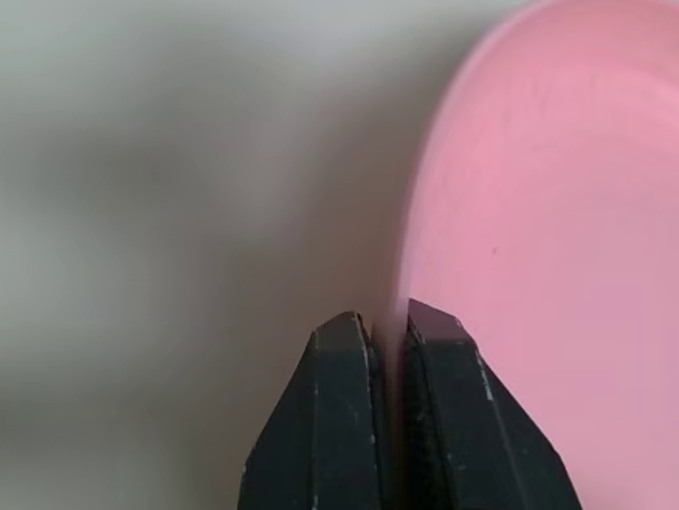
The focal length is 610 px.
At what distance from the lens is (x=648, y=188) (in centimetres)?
16.2

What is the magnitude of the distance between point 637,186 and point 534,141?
3.6 cm

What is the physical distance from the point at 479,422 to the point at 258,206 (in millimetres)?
85

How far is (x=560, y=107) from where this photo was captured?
150 mm

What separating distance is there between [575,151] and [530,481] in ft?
0.350

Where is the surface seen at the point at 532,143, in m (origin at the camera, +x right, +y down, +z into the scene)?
(0.044, -0.025, 0.143)

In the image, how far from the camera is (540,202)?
13.9 centimetres

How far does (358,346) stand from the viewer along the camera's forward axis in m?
0.077

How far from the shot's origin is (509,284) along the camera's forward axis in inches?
4.95

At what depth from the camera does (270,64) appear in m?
0.156

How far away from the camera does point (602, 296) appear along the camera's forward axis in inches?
5.48

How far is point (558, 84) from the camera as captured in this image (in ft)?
0.494

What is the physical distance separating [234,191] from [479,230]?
54 mm

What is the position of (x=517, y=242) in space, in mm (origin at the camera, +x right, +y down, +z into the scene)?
(37, -2, 131)

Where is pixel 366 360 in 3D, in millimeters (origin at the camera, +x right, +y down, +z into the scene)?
(3, 13, 75)

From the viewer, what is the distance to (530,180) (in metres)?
0.140
